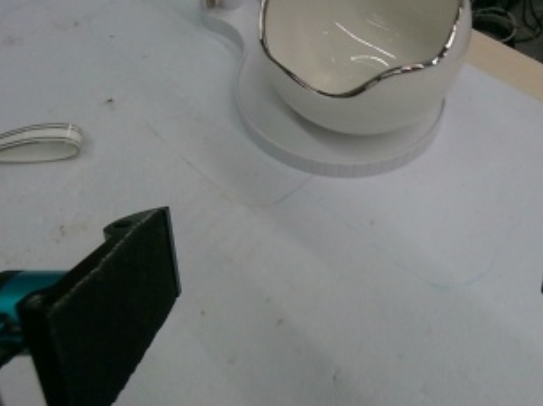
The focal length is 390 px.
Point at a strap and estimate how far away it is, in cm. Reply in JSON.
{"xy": [18, 143], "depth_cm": 25.6}
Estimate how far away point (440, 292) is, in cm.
23.4
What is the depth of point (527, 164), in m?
0.29
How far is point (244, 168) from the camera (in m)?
0.28
